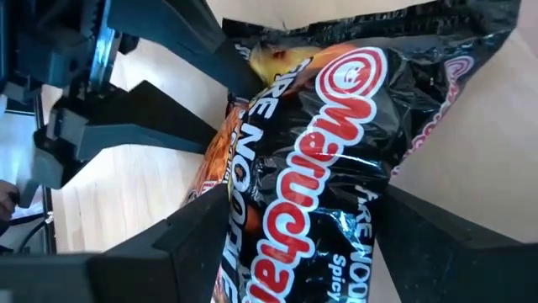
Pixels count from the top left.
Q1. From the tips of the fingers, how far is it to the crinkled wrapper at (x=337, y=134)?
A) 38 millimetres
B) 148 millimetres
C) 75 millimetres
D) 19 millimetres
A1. A) 38 millimetres

